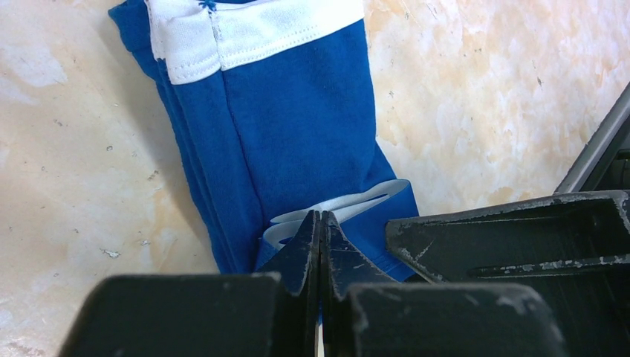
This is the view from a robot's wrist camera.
The counter seen at (483, 89) sits 22.7 cm from the camera.
Relative to pixel (154, 36), pixel (183, 222) is further back by 2.8 cm.
Seen from the camera, pixel (555, 169) lies at a depth of 27.1 cm.
